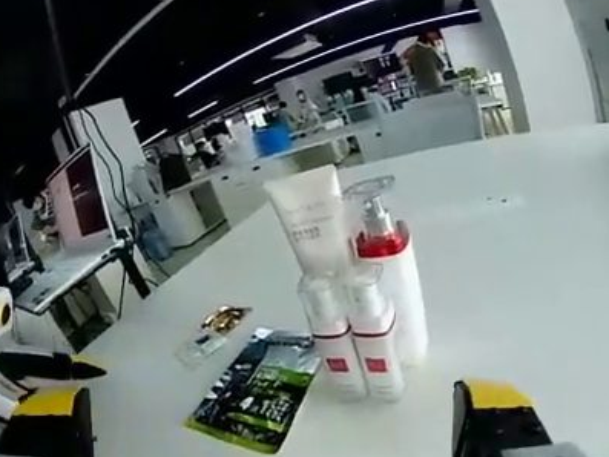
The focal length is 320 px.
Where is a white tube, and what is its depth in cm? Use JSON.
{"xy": [306, 198], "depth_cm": 24.2}
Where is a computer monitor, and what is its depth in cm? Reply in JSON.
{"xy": [77, 192], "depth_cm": 68.9}
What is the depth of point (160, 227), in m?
3.80
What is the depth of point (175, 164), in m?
3.67
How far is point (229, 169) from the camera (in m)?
3.04
